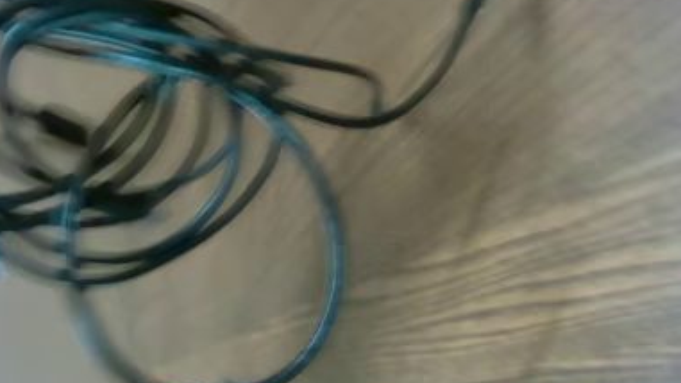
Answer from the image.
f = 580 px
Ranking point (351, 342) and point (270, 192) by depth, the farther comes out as point (270, 192).
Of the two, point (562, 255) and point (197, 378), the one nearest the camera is point (562, 255).
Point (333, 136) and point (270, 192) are 11.6cm apart.
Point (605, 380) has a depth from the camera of 23.0cm.
